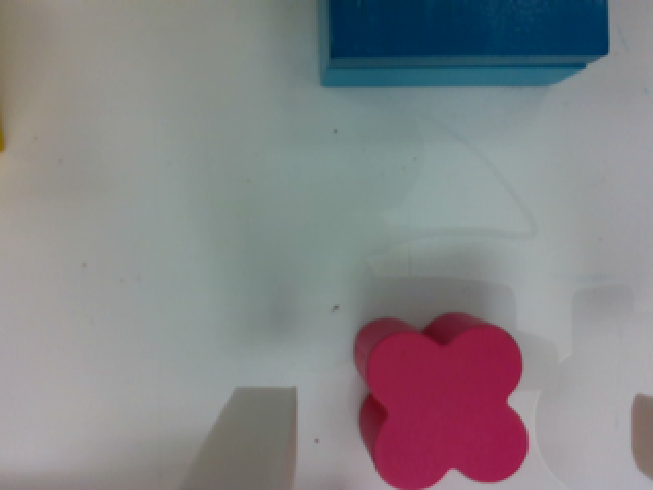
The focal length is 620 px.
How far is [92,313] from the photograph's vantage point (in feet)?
0.533

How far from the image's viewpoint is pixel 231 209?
166 mm

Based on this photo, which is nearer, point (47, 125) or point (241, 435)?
point (241, 435)

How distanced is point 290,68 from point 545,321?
98mm

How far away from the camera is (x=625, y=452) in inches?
6.93

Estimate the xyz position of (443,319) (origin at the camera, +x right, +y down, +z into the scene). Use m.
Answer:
(0.031, 0.020, 0.166)

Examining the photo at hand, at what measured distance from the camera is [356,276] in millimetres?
169

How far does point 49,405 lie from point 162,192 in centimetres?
6.1

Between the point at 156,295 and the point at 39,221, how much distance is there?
35 millimetres

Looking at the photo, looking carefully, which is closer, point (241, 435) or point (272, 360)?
point (241, 435)

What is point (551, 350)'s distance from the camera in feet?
0.570

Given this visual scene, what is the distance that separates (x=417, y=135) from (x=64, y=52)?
0.094 metres

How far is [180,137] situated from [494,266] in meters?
0.091

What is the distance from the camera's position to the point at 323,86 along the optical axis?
6.60 inches

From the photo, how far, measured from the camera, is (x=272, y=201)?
16.7 centimetres

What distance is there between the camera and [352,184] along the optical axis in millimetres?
169

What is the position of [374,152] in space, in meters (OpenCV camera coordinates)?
(0.012, -0.025, 0.169)

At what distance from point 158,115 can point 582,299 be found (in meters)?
0.125

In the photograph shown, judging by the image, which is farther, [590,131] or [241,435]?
[590,131]

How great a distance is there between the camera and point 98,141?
0.533ft

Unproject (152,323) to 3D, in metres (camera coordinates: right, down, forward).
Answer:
(-0.046, 0.021, 0.164)
